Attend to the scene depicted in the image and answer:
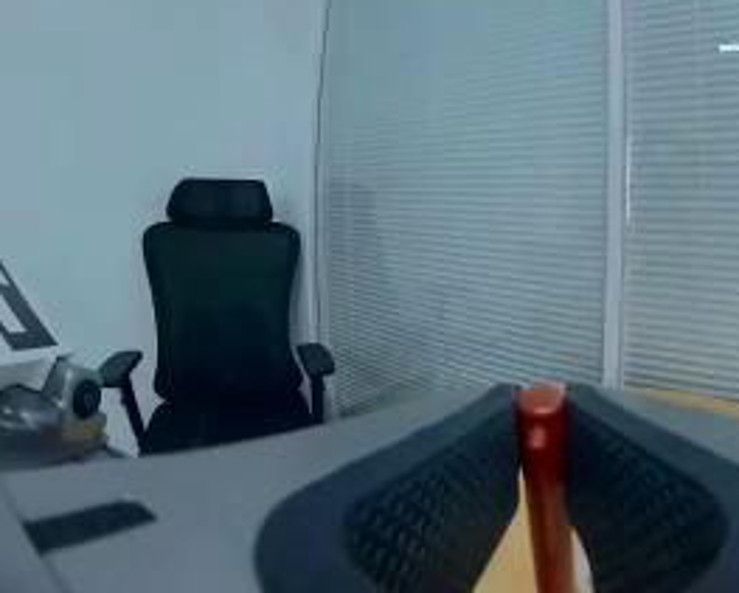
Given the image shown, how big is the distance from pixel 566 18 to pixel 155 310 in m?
1.503

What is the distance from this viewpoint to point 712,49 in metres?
0.511

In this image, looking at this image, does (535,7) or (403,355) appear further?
(403,355)

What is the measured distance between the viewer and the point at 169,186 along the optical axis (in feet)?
4.909

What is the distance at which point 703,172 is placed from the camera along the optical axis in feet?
1.944

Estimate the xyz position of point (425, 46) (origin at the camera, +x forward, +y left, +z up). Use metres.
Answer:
(1.052, -0.117, 0.683)

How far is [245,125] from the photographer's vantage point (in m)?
1.586

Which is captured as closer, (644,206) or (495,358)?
(644,206)

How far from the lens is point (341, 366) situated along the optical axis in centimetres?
162.2

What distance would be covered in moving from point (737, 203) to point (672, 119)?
0.692ft

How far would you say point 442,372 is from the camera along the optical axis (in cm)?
123.5

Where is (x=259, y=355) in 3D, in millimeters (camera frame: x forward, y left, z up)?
(1555, 369, -201)

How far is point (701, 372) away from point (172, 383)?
1.509 meters

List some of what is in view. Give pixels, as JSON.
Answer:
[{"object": "red pen", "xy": [546, 532]}]

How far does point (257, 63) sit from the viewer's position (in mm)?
1539

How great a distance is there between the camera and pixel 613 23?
640 millimetres

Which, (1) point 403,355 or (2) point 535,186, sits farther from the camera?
(1) point 403,355

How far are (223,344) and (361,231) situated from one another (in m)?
0.598
